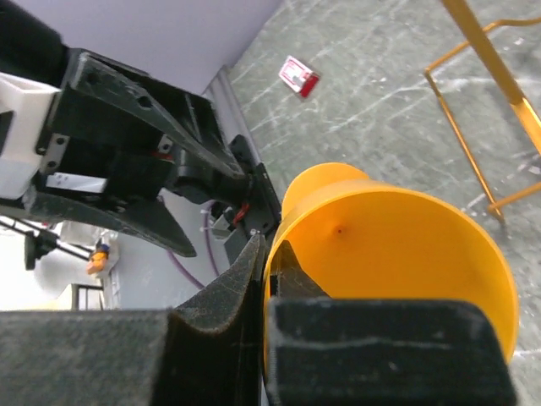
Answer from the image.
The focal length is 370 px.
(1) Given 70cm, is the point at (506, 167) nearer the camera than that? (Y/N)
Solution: Y
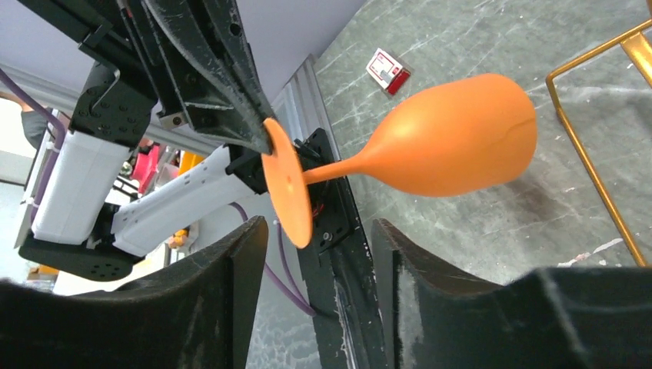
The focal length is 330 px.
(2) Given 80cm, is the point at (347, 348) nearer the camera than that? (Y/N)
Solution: Y
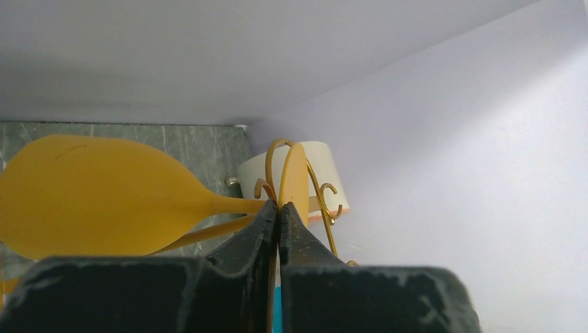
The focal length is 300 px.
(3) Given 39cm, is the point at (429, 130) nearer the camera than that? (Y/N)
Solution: N
